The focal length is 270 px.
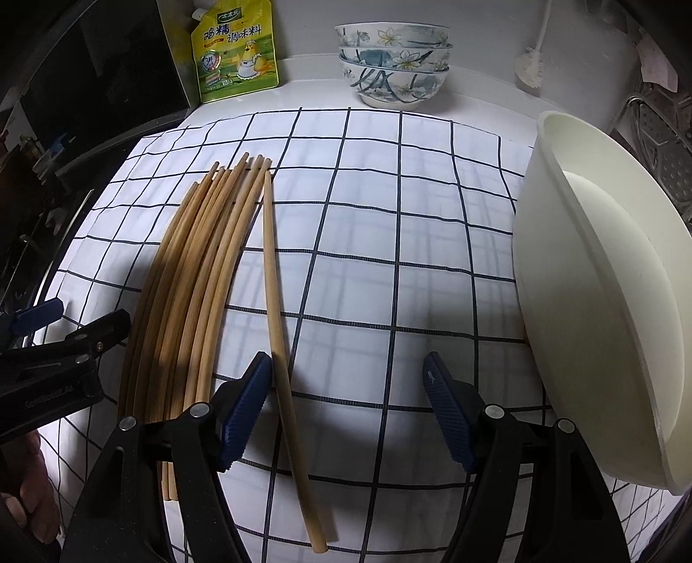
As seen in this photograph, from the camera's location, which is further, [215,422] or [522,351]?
[522,351]

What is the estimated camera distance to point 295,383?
0.120m

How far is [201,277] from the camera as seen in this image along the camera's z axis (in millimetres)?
143

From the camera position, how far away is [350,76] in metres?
0.199

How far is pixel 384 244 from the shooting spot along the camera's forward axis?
15.3 cm

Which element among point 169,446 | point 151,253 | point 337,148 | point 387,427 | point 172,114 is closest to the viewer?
point 169,446

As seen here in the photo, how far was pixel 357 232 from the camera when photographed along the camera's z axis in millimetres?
157

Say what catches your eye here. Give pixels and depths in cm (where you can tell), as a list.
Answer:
- large cream bowl (606, 303)
- dark grid (389, 208): 16.5 cm
- back stand stacked floral bowls (394, 61)
- yellow seasoning pouch (236, 52)

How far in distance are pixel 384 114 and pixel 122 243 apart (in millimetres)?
254

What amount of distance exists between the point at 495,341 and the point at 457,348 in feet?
0.079

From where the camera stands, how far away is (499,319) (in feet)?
0.436

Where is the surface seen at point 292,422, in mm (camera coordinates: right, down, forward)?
(-25, 57, 109)

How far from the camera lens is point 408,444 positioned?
0.352 ft

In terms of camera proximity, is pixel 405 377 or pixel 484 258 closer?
pixel 405 377

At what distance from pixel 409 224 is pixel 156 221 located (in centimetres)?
19.4

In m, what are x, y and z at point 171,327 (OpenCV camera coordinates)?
(-0.102, 0.018, 0.129)

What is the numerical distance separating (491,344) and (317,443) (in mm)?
102

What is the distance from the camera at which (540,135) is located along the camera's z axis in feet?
0.289
